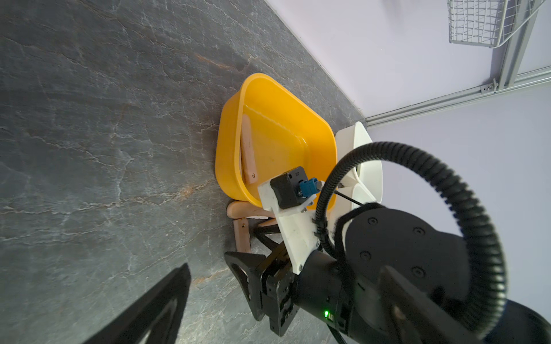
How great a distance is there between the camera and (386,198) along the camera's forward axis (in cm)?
76.1

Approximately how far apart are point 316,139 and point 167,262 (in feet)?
1.066

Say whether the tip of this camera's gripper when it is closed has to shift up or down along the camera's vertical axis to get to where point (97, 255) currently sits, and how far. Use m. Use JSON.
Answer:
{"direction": "down", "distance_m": 0.020}

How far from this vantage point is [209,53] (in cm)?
27.3

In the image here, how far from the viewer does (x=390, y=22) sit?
1.485 feet

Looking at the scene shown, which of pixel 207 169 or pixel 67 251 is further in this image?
pixel 207 169

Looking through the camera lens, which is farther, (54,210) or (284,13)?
(284,13)

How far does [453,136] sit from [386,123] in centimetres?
22.6

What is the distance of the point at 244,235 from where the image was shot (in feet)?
0.896

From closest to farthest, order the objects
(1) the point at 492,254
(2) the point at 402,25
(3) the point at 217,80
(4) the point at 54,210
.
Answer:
(1) the point at 492,254
(4) the point at 54,210
(3) the point at 217,80
(2) the point at 402,25

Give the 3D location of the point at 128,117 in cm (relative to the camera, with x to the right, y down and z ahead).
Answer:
(-15.0, -5.0, 19.4)

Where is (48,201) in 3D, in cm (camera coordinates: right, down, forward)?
(-17.9, 2.3, 15.1)

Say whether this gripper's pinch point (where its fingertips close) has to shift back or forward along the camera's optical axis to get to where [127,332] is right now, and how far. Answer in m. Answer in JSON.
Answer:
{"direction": "back", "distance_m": 0.035}

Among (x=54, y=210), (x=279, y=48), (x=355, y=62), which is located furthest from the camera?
(x=355, y=62)

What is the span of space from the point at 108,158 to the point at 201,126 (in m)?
0.103

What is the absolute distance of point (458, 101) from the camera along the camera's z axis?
665 mm

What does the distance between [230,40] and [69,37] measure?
0.191 meters

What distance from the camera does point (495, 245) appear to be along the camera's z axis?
6.8cm

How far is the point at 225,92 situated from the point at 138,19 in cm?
11.7

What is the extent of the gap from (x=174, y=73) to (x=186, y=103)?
35 millimetres

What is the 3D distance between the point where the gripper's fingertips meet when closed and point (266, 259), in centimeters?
9.4

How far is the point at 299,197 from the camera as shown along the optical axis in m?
0.169

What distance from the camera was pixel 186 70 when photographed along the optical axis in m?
0.245

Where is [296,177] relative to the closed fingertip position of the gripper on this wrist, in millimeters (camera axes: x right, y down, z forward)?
(17, -44, 79)

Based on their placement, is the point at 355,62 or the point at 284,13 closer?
the point at 284,13

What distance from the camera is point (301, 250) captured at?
0.166 meters

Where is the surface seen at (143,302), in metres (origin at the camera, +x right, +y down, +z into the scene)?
(-0.049, 0.045, 0.070)
